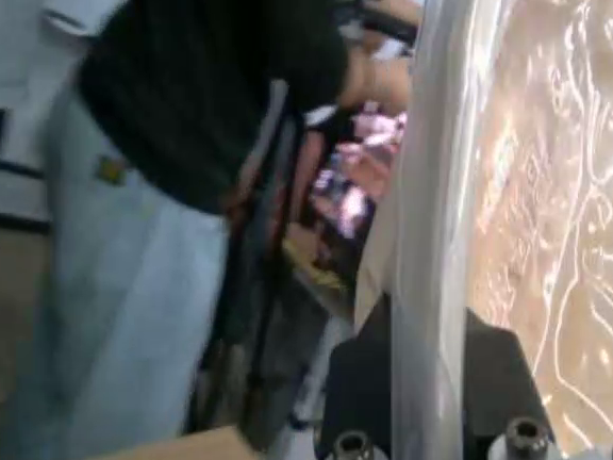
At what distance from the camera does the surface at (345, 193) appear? 144.9 centimeters
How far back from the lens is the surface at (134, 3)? 86.8 centimeters
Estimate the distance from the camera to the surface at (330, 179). 148.7 centimeters
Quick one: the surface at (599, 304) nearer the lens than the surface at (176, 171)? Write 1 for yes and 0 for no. 1
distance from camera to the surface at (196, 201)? 89.3 centimeters
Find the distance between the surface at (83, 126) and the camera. 86.8 centimeters
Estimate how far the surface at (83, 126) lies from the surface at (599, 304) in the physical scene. 83.8 centimeters
